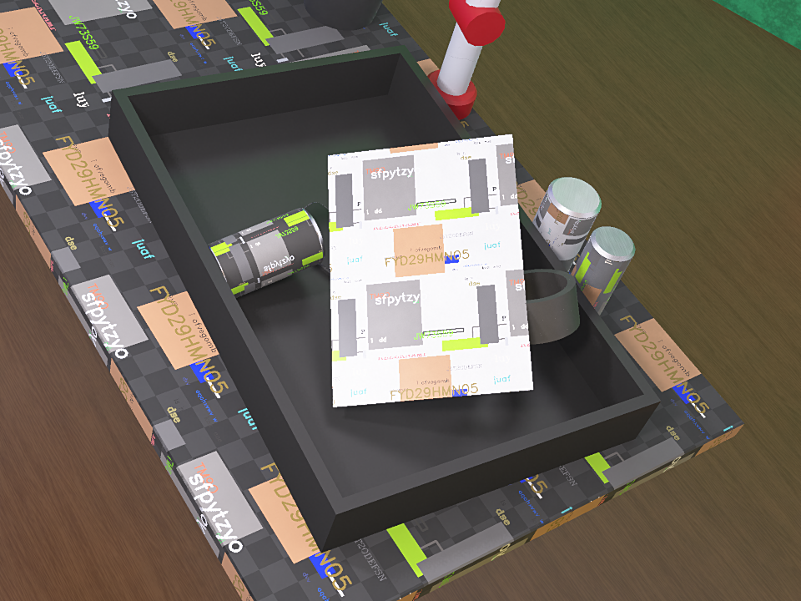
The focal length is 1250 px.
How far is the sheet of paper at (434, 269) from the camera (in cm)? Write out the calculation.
Real span ≈ 20.9 cm
Edge pixels: (331, 278), (522, 262)
Span in the image = √((522 − 331)² + (278 − 262)²) = 192 px
Distance = focal length × real span / span in the image = 1250 × 20.9 / 192 = 136.1 cm
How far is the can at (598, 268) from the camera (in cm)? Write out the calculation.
Real span ≈ 8.4 cm
Edge pixels: (584, 294), (620, 230)
Span in the image = √((620 − 584)² + (294 − 230)²) = 73 px
Distance = focal length × real span / span in the image = 1250 × 8.4 / 73 = 143.8 cm
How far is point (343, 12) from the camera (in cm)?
172.2
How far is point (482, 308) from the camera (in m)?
1.321
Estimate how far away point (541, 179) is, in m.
3.074
